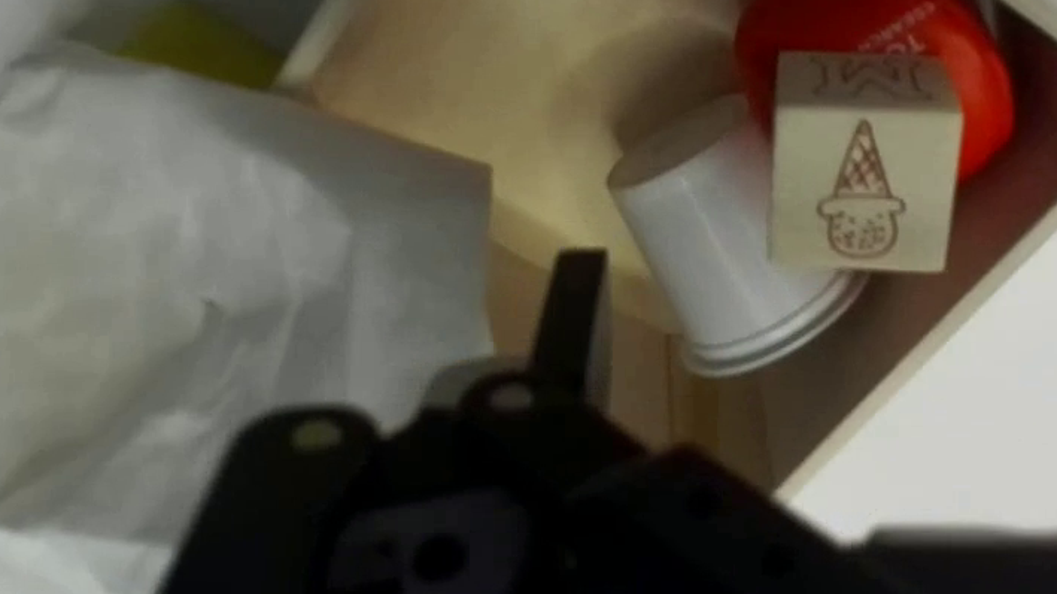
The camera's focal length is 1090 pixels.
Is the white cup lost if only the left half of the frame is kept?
yes
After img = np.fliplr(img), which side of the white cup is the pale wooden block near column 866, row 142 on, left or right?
left
